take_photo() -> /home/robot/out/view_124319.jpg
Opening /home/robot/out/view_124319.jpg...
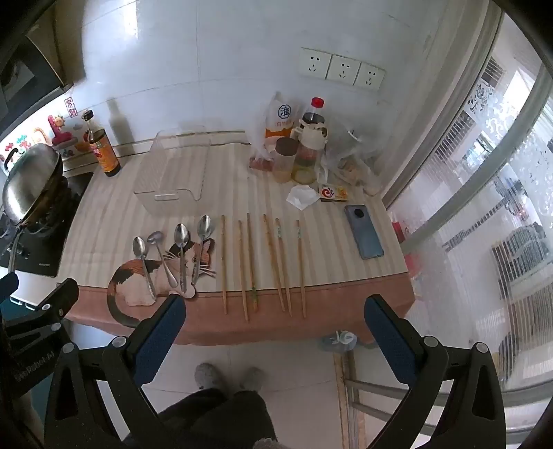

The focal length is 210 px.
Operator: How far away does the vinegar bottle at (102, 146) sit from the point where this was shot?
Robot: About 43.4cm.
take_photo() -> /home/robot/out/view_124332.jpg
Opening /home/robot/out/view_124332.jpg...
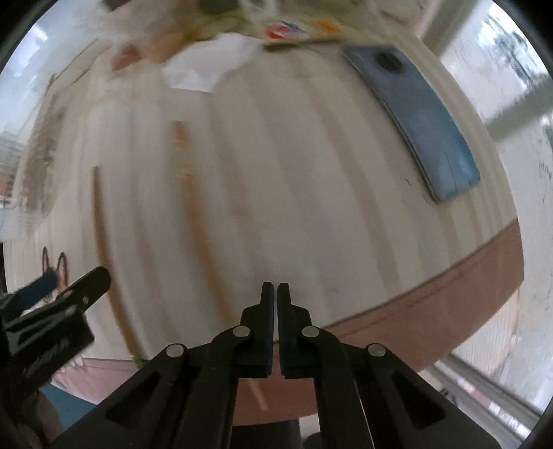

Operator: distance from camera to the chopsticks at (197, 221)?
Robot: About 14.1cm.
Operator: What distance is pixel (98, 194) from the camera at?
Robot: Roughly 14.8cm from the viewpoint.
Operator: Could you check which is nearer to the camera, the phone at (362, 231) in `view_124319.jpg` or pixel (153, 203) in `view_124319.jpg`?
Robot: Going with pixel (153, 203) in `view_124319.jpg`.
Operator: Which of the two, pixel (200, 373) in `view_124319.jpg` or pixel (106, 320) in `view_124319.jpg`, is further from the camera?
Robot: Pixel (200, 373) in `view_124319.jpg` is further away.
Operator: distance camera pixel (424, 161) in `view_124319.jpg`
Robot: I'd say 50.2cm.
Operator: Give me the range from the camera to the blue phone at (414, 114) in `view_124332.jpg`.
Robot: It's roughly 12.5cm from the lens.
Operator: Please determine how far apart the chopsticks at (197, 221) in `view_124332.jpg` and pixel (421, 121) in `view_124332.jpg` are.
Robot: They're about 19.2cm apart.
